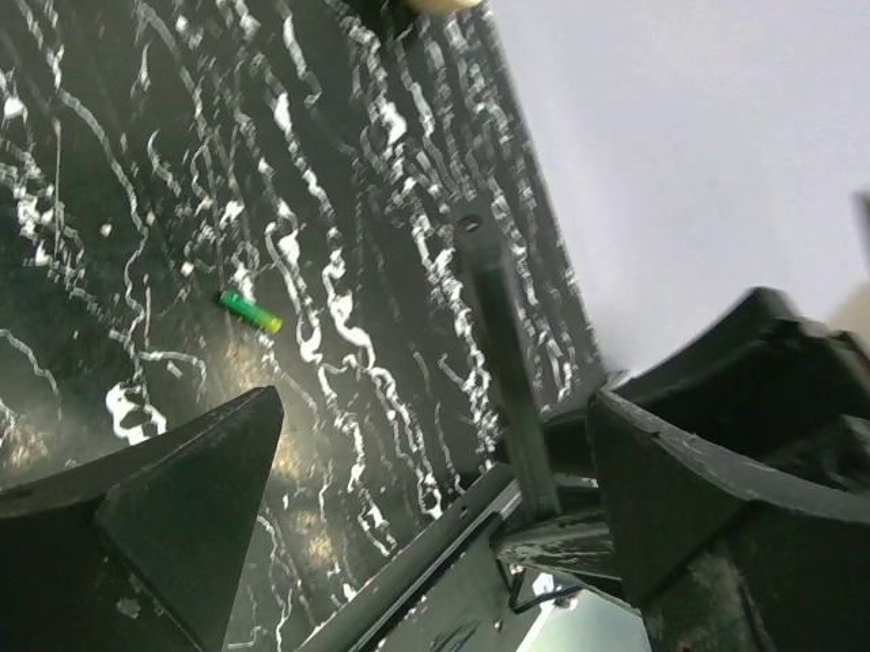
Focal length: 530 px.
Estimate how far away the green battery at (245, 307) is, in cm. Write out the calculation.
Real size ≈ 4.4 cm
Opposite edges: (222, 293), (278, 329)
Size in pixels = sqrt((278 - 222)^2 + (329 - 293)^2) = 67 px
Depth = focal length * real size / size in pixels = 530 * 4.4 / 67 = 34.8 cm
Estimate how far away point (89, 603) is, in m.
0.07
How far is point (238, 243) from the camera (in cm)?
36.3
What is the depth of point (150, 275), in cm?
31.6
